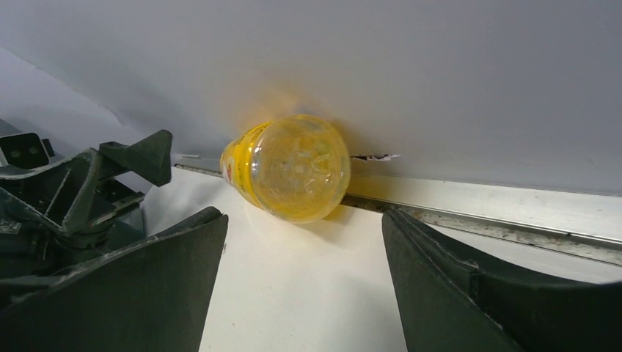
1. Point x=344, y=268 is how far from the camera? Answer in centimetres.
18.8 cm, roughly.
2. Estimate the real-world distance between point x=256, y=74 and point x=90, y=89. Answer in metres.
They're about 0.542 m apart.
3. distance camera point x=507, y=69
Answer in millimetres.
Around 106 mm.
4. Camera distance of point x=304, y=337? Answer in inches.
About 7.0 in.
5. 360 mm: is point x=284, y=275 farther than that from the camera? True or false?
false
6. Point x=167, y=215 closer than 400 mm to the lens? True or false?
false
